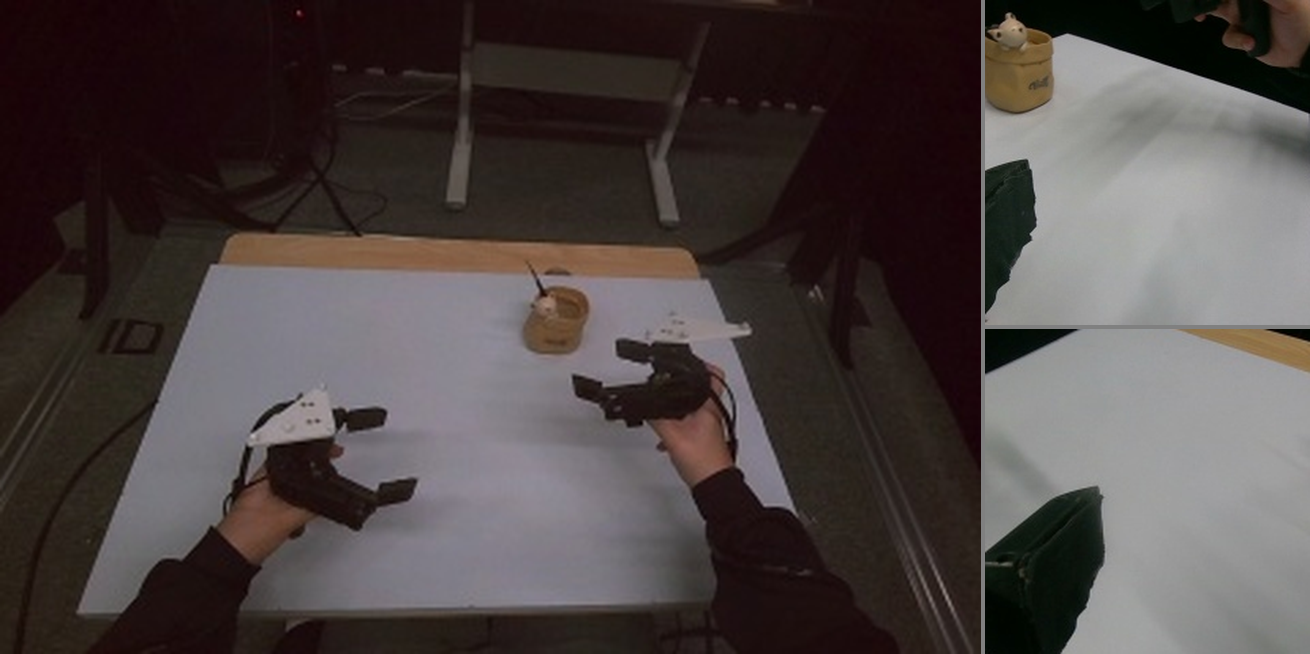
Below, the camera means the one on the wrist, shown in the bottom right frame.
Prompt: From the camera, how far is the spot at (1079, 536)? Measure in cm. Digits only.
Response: 8.2

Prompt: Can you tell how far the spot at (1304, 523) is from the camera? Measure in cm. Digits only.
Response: 25.4

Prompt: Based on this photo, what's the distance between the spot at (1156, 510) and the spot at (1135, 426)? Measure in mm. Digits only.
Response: 123

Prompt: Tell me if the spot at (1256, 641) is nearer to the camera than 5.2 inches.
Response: no

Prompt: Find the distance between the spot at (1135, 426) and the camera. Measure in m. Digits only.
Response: 0.389

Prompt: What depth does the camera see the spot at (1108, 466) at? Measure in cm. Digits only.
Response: 35.5

